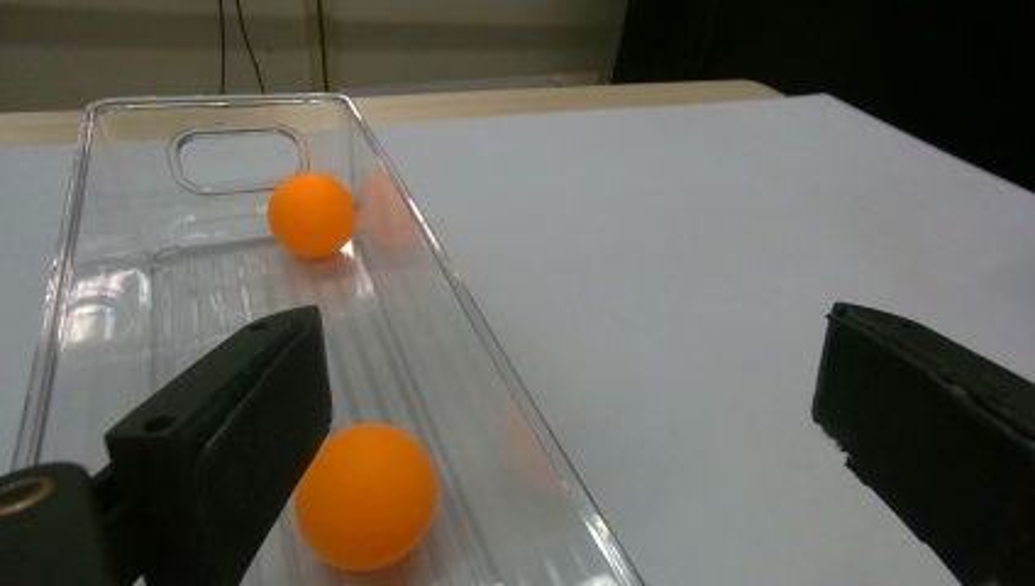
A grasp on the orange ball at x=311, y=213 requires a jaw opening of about 3.6 centimeters.
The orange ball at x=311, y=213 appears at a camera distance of 23.0 centimeters.
